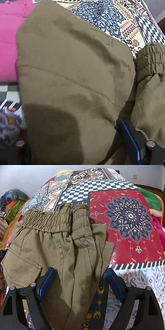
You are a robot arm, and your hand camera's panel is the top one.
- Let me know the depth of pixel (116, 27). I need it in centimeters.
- It's 17.8cm away.
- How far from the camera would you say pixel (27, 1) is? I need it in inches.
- It's 6.9in away.
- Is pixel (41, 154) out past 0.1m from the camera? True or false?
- false
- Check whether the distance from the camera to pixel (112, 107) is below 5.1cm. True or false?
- false
